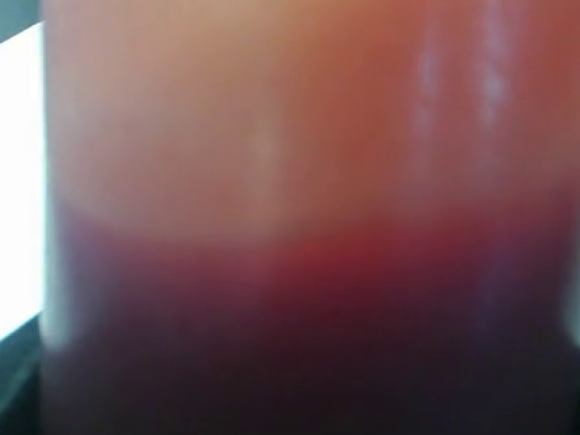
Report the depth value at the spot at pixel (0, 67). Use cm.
51.8 cm
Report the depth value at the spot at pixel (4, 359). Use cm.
8.6 cm
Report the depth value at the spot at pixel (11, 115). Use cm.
44.9 cm
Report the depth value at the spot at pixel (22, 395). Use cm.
8.0 cm
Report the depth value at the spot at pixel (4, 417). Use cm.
7.6 cm
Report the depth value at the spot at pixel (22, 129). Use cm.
43.2 cm
